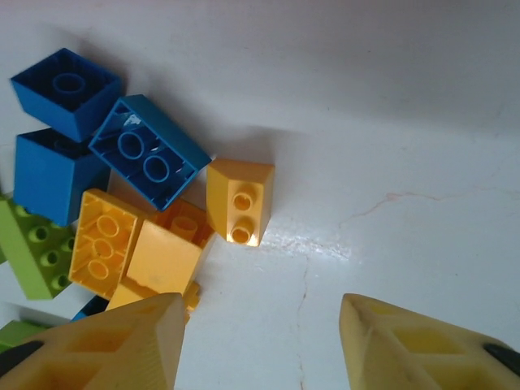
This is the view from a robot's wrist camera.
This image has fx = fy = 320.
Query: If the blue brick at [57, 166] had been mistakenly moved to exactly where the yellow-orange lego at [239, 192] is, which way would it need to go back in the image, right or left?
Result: left
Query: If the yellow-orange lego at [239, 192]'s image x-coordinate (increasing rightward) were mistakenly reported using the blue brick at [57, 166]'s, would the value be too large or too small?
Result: too small
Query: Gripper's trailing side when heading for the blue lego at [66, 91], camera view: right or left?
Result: right
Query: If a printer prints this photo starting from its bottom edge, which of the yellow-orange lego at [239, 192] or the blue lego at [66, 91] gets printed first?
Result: the yellow-orange lego
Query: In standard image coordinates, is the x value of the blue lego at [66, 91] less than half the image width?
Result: yes
